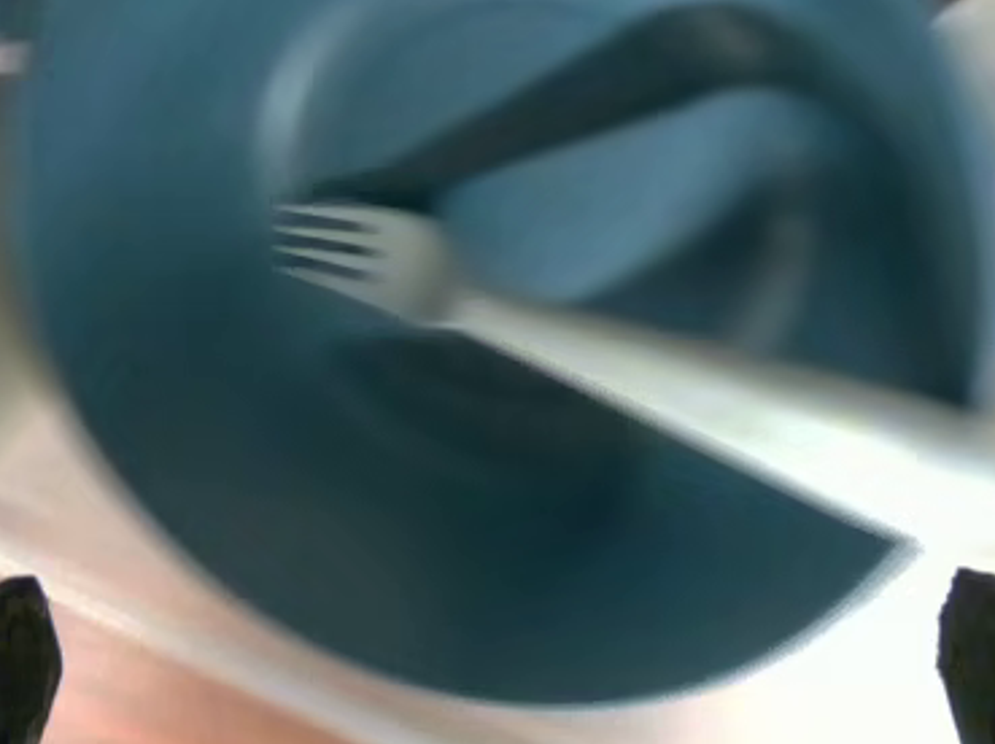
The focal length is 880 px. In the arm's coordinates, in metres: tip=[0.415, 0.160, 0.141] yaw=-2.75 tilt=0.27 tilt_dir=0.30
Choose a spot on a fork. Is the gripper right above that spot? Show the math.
Fork: at (891, 459)
Going straight down, the gripper lands at: (589, 340)
Error right in the image ≈ 0.049 m
Error up in the image ≈ -0.002 m
Image right, in the arm's axes = (cos(yaw), sin(yaw)) = (cos(-2.75), sin(-2.75)) = (-0.924, -0.382)
Image up, in the arm's axes = (-sin(yaw), cos(yaw)) = (0.382, -0.924)
Move = error right * image right + error up * image up = 0.049 * (-0.924, -0.382) + (-0.002) * (0.382, -0.924) = (-0.046, -0.017) m
Goal = tip + move = (0.415, 0.160) + (-0.046, -0.017) = (0.369, 0.143) m
Distance to move = sqrt((-0.046)^2 + (-0.017)^2) = 0.049 m
Lined up (within 0.02 m)? 0.049 >= 0.02, so no
